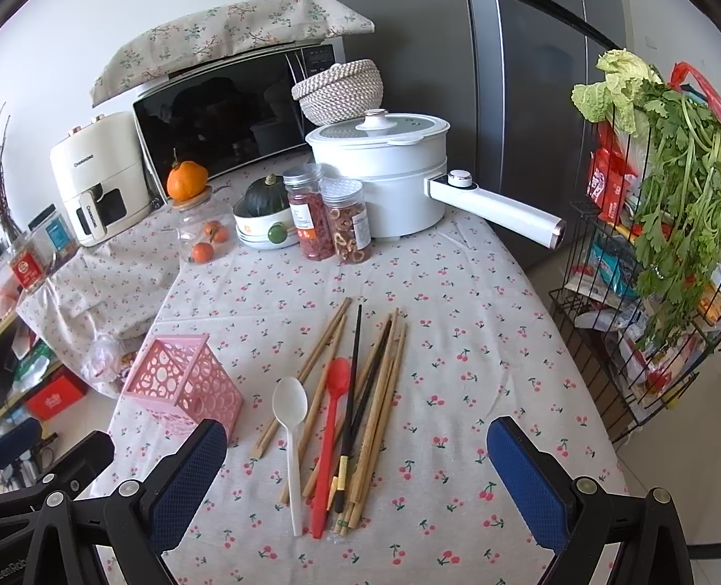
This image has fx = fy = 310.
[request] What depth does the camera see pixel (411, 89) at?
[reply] Measured from the camera, pixel (411, 89) is 26.1 in away.
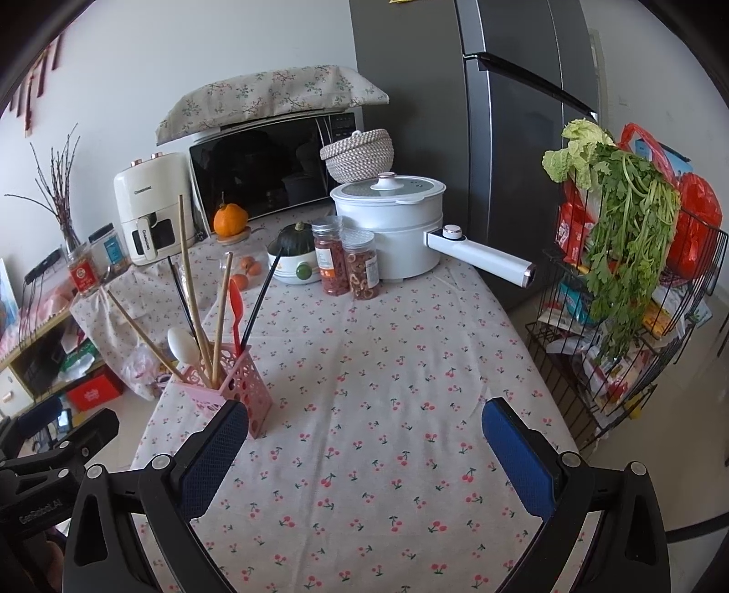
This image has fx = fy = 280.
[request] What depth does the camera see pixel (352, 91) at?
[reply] Measured from the camera, pixel (352, 91) is 21.3 in away.
